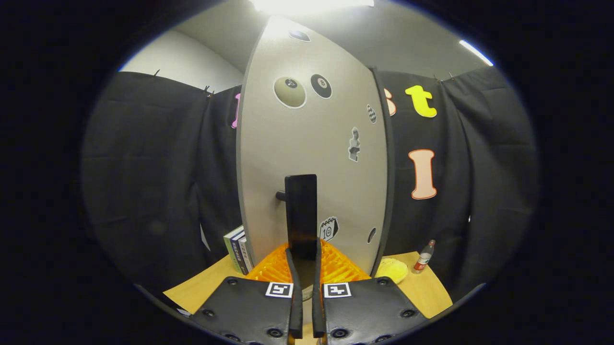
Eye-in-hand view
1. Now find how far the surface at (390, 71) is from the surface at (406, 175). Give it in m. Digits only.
0.374
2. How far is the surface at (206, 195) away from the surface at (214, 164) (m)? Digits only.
0.141
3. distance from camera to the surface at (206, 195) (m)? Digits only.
0.498
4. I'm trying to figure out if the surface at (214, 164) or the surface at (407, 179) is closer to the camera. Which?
surface at (407, 179)
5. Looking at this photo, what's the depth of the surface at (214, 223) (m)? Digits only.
0.496
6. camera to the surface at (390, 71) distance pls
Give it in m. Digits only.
0.321
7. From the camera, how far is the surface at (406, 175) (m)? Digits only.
0.387
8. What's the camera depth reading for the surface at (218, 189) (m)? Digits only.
0.497
